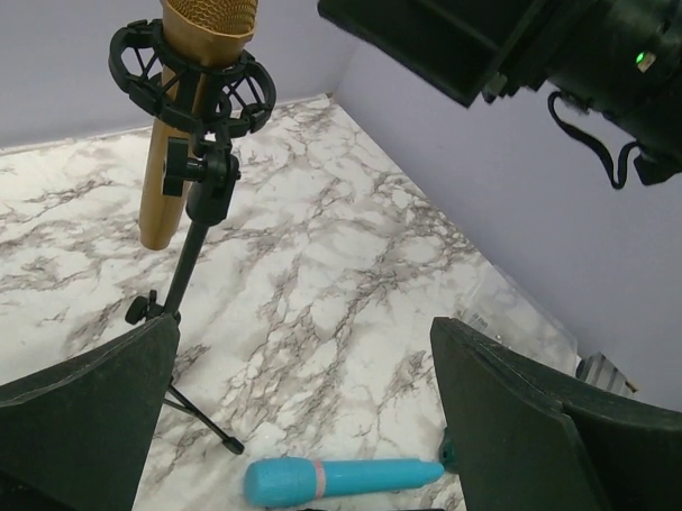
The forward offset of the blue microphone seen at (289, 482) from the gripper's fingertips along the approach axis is 1.2 inches.
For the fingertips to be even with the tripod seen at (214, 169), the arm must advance 3.5 inches.
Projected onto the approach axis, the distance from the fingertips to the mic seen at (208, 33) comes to 5.9 inches.
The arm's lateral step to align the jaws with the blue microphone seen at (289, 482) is 1.1 inches left.
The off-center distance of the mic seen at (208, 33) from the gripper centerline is 2.0 inches left.
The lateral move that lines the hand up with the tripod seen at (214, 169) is 1.8 inches left.
